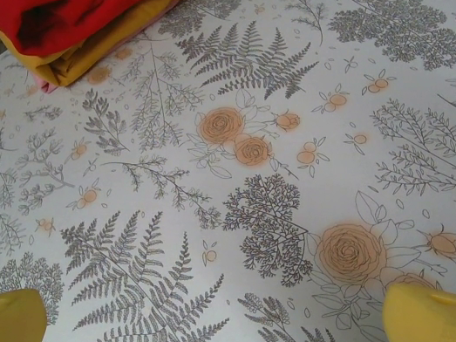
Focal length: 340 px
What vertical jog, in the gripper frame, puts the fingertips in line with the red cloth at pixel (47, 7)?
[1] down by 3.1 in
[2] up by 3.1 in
2
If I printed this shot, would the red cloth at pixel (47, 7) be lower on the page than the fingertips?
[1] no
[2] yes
1
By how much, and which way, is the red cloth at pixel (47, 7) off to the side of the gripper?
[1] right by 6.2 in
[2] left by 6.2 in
2
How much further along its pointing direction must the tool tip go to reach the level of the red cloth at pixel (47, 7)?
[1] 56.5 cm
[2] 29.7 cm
2
